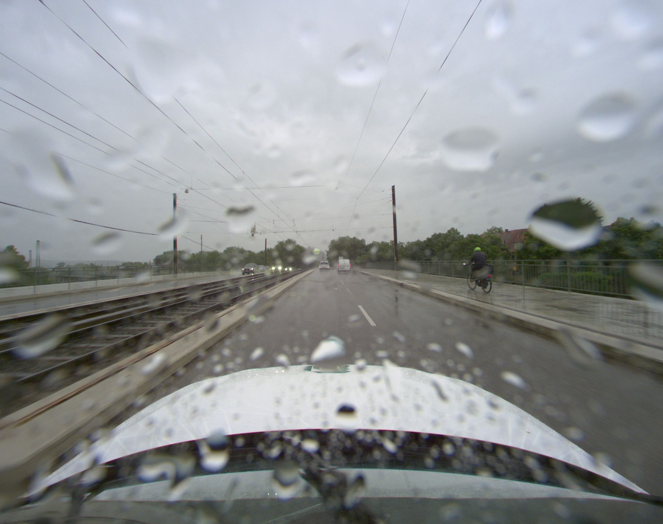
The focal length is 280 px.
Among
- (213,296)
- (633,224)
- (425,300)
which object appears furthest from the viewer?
(633,224)

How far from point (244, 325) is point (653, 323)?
28.0 ft

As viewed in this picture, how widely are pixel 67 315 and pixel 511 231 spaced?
290 feet

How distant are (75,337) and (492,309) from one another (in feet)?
31.7

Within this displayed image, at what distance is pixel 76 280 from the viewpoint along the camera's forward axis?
73.1ft

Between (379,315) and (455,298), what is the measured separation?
3600mm

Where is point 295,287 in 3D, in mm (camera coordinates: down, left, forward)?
(1451, 2115, 16193)

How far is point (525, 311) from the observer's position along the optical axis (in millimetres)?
7037

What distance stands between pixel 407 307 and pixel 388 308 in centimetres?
60

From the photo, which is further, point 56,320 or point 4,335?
point 56,320

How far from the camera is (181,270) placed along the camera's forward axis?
3876 cm

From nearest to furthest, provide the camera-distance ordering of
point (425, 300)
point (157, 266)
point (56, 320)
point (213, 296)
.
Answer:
point (56, 320) < point (425, 300) < point (213, 296) < point (157, 266)

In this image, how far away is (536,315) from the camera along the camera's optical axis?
6.67m

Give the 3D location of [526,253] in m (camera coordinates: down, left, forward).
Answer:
(-1.84, -41.05, 60.54)

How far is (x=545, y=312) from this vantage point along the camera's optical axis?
6.96 metres

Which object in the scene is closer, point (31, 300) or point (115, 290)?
point (31, 300)

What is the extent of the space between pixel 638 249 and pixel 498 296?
6191cm

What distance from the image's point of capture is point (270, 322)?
696cm

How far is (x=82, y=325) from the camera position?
6.27 meters

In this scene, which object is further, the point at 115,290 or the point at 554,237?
the point at 554,237

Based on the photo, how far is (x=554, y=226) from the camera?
5603cm

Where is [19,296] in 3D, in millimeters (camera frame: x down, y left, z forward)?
(1774, 16289, 14065)

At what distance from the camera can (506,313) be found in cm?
713
